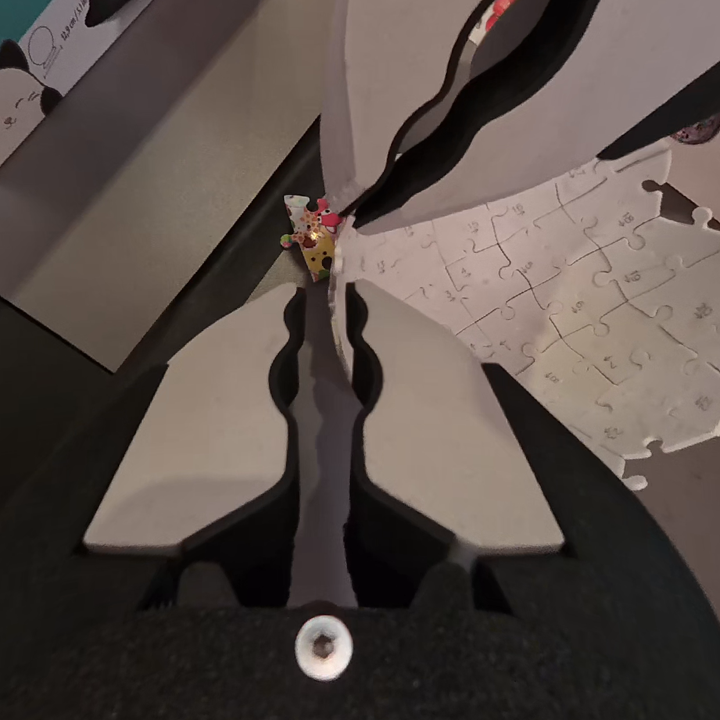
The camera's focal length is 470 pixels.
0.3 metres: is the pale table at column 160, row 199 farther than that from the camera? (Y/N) N
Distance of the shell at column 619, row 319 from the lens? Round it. roughly 19 centimetres
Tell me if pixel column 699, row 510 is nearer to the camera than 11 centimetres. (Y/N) N
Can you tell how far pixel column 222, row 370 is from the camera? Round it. roughly 9 centimetres
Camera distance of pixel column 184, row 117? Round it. roughly 19 centimetres
